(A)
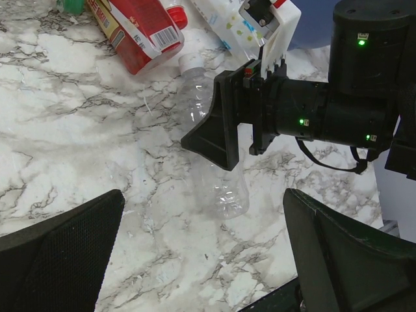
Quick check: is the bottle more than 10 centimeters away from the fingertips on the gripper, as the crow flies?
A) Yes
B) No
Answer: A)
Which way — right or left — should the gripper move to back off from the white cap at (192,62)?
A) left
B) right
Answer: B)
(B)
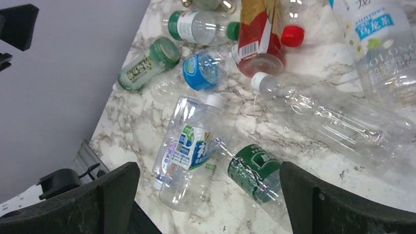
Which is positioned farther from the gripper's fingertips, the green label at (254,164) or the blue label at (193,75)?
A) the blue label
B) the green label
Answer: A)
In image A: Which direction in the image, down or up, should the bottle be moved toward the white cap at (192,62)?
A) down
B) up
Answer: B)
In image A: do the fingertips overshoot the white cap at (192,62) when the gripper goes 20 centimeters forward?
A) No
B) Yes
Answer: A)
